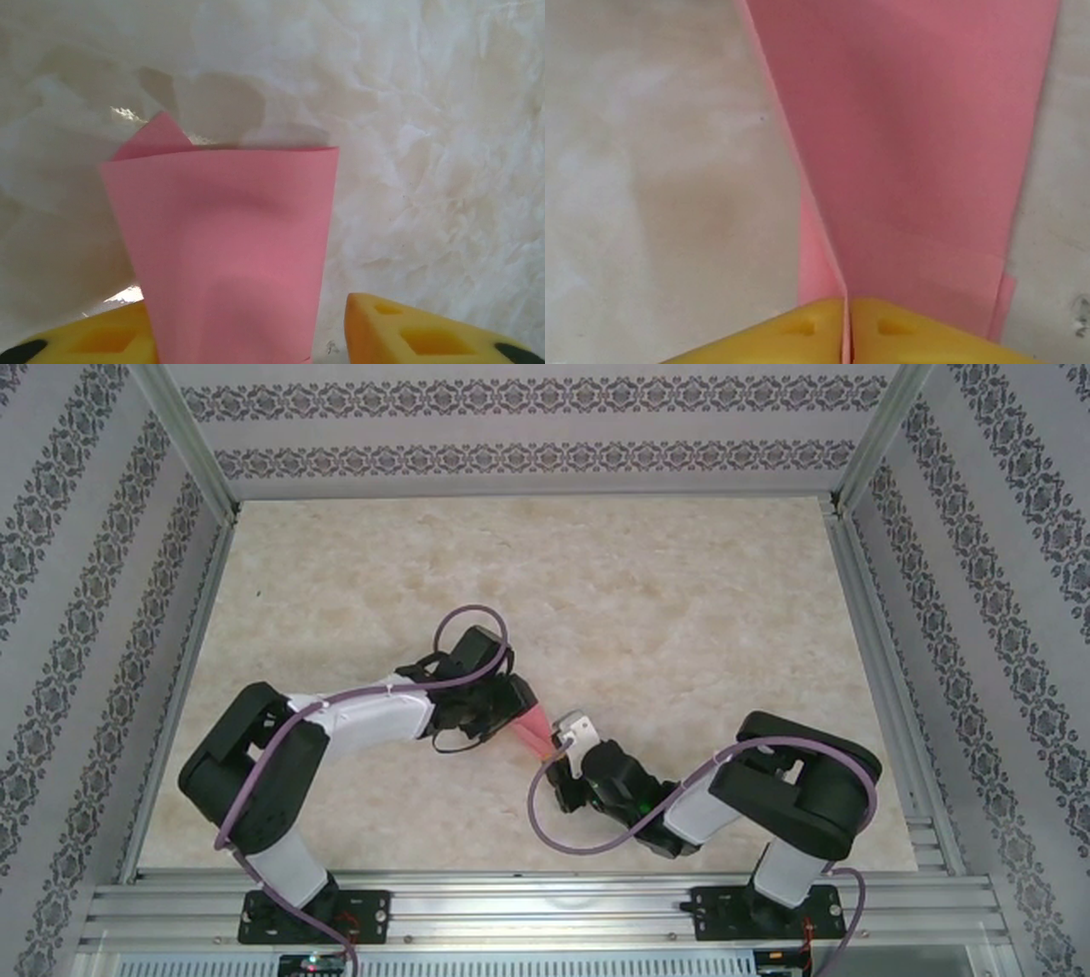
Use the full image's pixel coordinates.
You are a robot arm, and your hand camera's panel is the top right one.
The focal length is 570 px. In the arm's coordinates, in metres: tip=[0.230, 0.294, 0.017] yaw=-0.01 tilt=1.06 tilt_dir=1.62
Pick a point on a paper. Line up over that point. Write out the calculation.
Paper: pixel (891, 45)
Where the gripper would land: (857, 339)
Gap right in the picture ≈ 0.009 m
Gap up in the picture ≈ 0.065 m
Picture right, in the arm's axes = (cos(yaw), sin(yaw)) = (cos(-0.01), sin(-0.01)) = (1.000, -0.010)
Picture up, in the arm's axes = (-sin(yaw), cos(yaw)) = (0.010, 1.000)
Move = gap right * picture right + gap up * picture up = 0.009 * (1.000, -0.010) + 0.065 * (0.010, 1.000) = (0.010, 0.065) m
Goal = tip + move = (0.230, 0.294) + (0.010, 0.065) = (0.240, 0.359) m
Distance to move = sqrt(0.010^2 + 0.065^2) = 0.066 m
Lined up already (within 0.02 m)? 0.066 >= 0.02, so no
